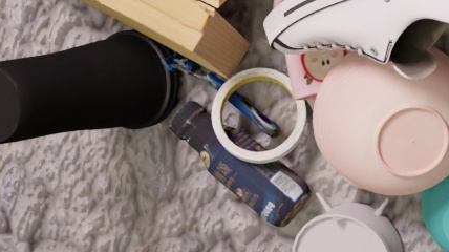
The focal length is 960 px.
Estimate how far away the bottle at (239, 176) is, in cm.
98.7
